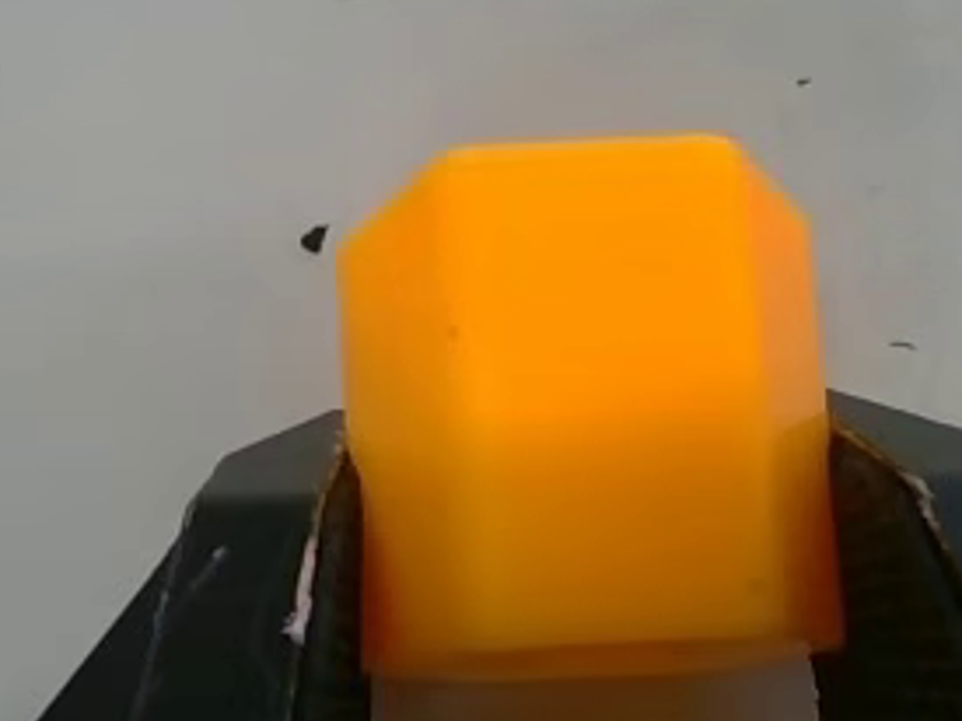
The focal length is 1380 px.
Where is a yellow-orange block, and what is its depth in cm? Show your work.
Position in the image: (575, 320)
Endpoints: (569, 144), (602, 668)
Size in the image = √((602 - 569)² + (668 - 144)²) = 525 px
Real size ≈ 3.1 cm
Distance from the camera = focal length × real size / size in the image = 1380 × 3.1 / 525 = 8.1 cm
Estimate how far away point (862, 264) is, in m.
0.107
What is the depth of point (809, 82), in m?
0.113
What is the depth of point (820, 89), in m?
0.112
